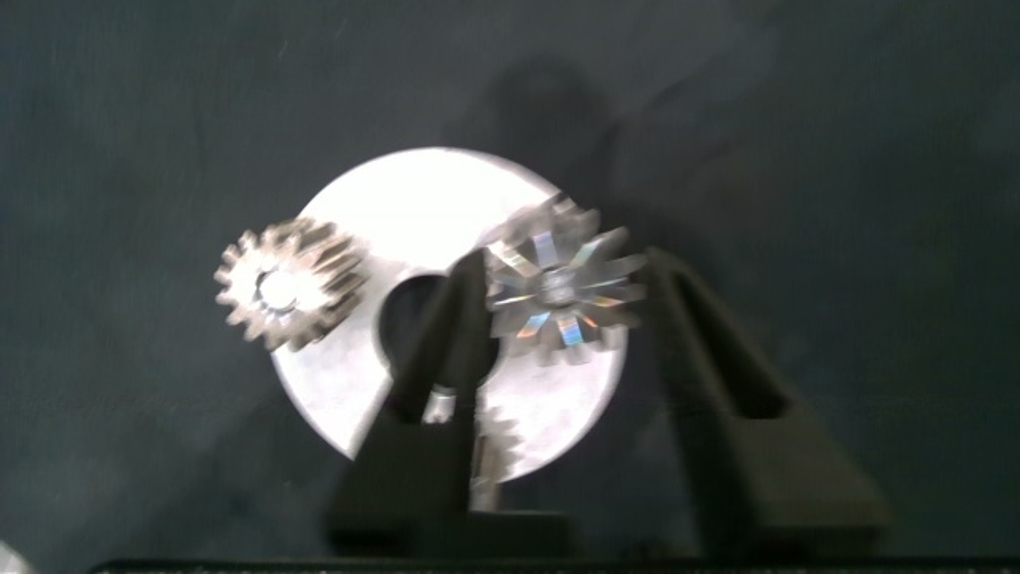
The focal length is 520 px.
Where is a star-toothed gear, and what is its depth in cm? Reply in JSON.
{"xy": [292, 281], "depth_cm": 17.3}
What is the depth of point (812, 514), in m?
0.066
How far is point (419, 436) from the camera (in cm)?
7.7
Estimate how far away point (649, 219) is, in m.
0.185
